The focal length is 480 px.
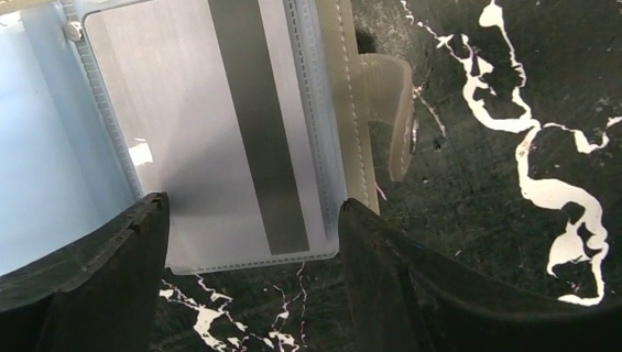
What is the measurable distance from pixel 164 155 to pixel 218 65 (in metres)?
0.033

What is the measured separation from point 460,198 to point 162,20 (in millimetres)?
117

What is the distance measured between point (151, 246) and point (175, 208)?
0.027m

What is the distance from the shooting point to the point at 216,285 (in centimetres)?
18.2

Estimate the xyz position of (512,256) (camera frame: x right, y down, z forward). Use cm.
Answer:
(7.5, 3.0, 19.0)

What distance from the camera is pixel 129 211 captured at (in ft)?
0.406

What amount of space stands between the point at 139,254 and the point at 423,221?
10.5cm

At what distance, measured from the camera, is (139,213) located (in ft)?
0.400

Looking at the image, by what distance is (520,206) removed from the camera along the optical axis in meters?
0.179

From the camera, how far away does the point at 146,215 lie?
0.397ft

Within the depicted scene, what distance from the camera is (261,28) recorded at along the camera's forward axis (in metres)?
0.122

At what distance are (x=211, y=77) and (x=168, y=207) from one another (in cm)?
4.5

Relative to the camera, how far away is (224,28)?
121 mm

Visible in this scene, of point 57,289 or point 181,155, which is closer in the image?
point 57,289

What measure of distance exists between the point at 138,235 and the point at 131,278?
0.41 inches

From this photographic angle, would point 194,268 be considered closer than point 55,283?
No

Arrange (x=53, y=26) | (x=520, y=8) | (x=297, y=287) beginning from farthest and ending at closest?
(x=297, y=287), (x=520, y=8), (x=53, y=26)

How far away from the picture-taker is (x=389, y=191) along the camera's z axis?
0.559 ft

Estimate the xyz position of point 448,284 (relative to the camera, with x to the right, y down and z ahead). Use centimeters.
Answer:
(2.3, 1.8, 8.3)

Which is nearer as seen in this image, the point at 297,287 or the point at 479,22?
the point at 479,22

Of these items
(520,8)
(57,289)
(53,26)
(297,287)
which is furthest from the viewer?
(297,287)

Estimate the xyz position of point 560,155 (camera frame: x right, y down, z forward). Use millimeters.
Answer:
(84, -7, 171)

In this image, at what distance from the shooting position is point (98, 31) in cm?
12.2
